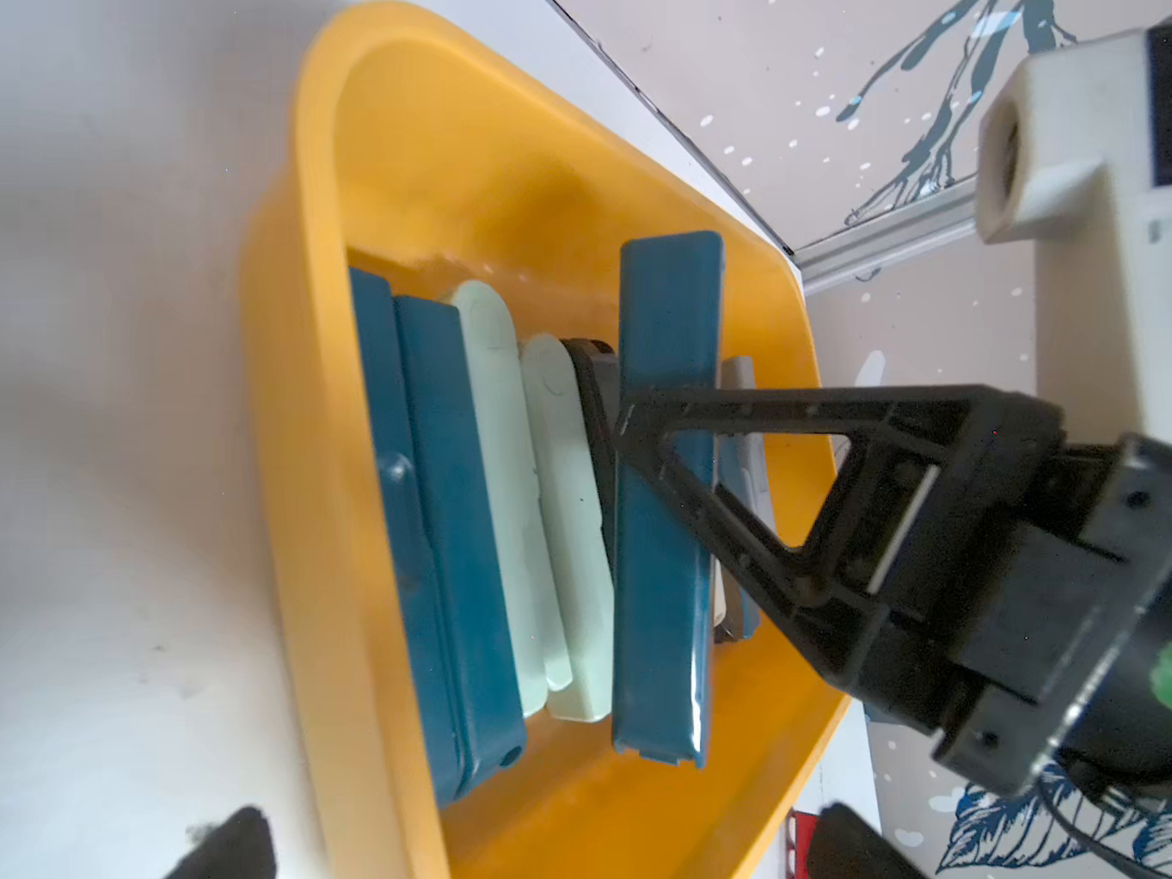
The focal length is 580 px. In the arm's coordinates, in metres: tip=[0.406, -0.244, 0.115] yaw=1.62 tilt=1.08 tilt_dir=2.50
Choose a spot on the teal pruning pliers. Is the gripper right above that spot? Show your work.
Teal pruning pliers: at (653, 506)
Where the gripper would land: (438, 809)
Error right in the picture ≈ 0.058 m
Error up in the picture ≈ 0.065 m
Picture right, in the arm's axes = (cos(yaw), sin(yaw)) = (cos(1.62), sin(1.62)) = (-0.049, 0.999)
Picture up, in the arm's axes = (-sin(yaw), cos(yaw)) = (-0.999, -0.049)
Move = error right × picture right + error up × picture up = 0.058 × (-0.049, 0.999) + 0.065 × (-0.999, -0.049) = (-0.068, 0.055) m
Goal = tip + move = (0.406, -0.244) + (-0.068, 0.055) = (0.338, -0.189) m
Distance to move = √((-0.068)² + 0.055²) = 0.087 m
Lined up (within 0.02 m)? 0.087 ≥ 0.02, so no
